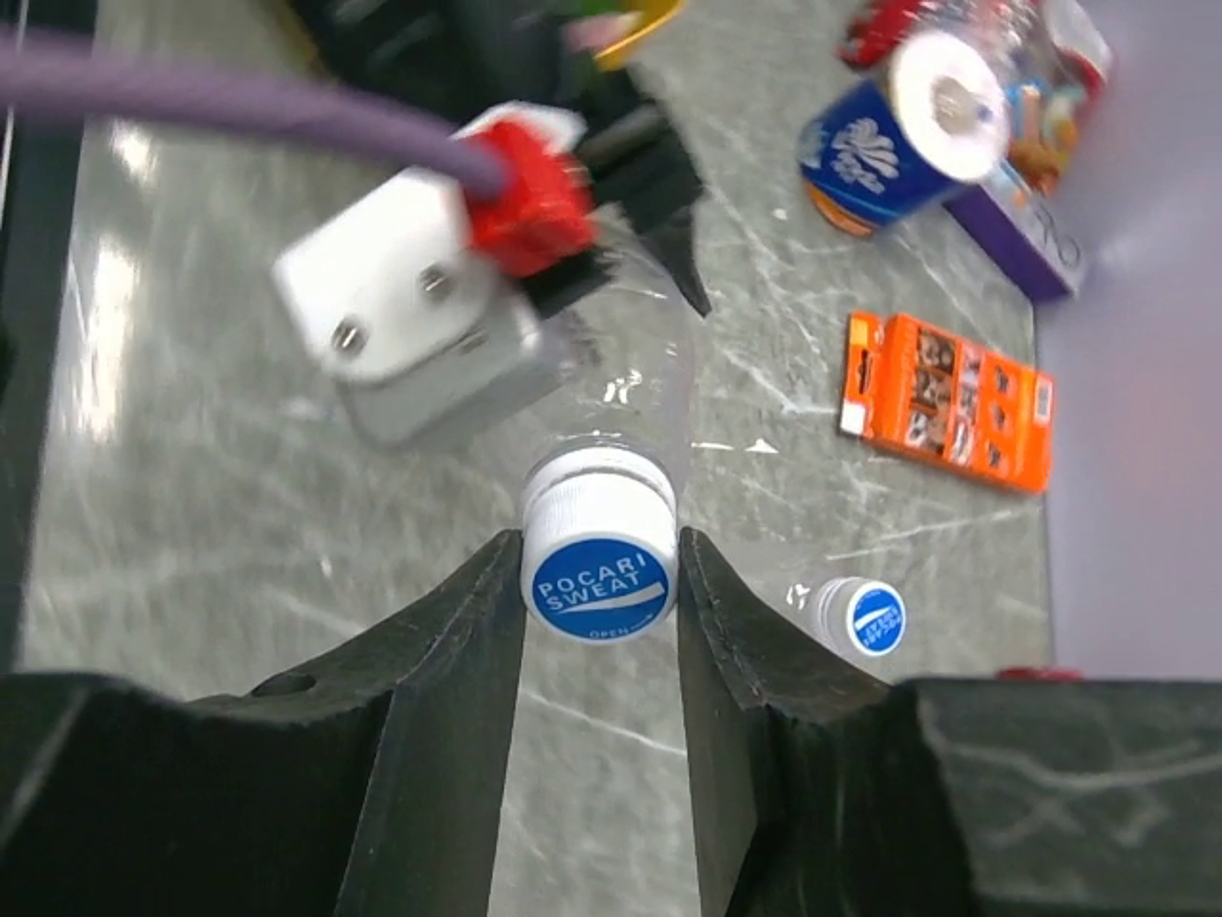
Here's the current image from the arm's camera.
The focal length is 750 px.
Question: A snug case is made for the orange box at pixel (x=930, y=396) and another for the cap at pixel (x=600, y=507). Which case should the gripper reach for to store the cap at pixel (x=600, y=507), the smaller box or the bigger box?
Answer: the smaller box

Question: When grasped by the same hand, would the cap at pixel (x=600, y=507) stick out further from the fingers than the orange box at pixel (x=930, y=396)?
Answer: no

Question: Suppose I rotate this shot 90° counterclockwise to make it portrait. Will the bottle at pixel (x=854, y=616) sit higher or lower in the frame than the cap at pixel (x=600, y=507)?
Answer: higher

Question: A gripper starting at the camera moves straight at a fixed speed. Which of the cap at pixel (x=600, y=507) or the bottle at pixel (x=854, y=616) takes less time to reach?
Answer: the cap

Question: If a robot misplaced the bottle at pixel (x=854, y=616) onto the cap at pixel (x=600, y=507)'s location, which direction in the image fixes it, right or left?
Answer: right

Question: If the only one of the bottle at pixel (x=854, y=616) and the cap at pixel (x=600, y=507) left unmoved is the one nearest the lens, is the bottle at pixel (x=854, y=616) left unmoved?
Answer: no

